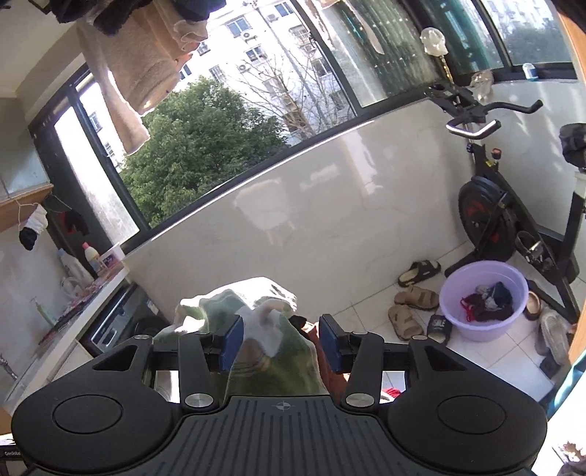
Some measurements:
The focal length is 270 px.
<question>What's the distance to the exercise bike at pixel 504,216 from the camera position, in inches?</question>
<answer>Approximately 36.1 in</answer>
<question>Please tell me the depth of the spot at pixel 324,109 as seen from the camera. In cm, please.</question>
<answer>Approximately 138.3 cm</answer>
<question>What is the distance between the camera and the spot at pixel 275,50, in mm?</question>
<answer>Approximately 1245 mm</answer>
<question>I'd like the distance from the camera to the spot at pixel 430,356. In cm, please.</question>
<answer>Approximately 7.5 cm</answer>
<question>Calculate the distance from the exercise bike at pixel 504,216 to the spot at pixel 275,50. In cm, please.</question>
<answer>Approximately 146.7 cm</answer>
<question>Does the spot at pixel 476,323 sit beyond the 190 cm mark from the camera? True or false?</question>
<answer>False</answer>
